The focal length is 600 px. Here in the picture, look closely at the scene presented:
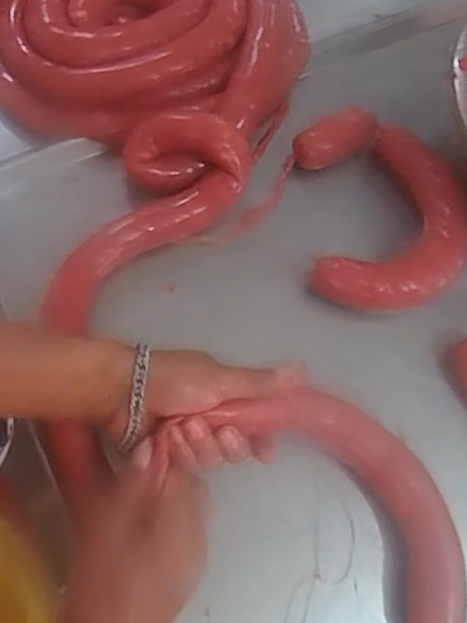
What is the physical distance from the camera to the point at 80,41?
0.514 metres

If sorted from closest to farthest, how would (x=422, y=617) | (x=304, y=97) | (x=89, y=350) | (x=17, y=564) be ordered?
(x=89, y=350)
(x=422, y=617)
(x=17, y=564)
(x=304, y=97)

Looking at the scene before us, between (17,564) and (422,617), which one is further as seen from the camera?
(17,564)

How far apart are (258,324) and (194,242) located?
3.63 inches

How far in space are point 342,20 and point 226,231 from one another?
0.331 metres

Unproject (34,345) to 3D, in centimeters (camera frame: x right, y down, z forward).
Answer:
(-13.1, 2.2, 39.0)

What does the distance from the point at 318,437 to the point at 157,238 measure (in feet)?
0.653

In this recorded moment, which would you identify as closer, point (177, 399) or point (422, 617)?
point (177, 399)

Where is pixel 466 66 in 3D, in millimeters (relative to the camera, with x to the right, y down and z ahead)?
(194, -206, 508)

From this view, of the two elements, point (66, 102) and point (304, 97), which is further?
point (304, 97)

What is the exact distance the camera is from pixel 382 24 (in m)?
0.635

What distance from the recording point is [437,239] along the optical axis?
545 mm

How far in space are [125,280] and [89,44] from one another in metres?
0.224

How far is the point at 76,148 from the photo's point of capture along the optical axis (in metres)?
0.528

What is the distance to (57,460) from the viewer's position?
44.7cm

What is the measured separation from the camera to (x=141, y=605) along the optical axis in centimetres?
38.0

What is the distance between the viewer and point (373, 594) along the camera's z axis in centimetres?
47.3

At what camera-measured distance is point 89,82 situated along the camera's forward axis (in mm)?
517

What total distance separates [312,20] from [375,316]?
1.209ft

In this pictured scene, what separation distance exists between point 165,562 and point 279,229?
0.953ft

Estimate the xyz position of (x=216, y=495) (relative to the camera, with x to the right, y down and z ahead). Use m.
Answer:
(-0.015, 0.131, 0.468)

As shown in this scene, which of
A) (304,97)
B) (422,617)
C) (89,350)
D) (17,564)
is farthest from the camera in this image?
(304,97)

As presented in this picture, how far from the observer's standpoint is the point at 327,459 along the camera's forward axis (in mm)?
482
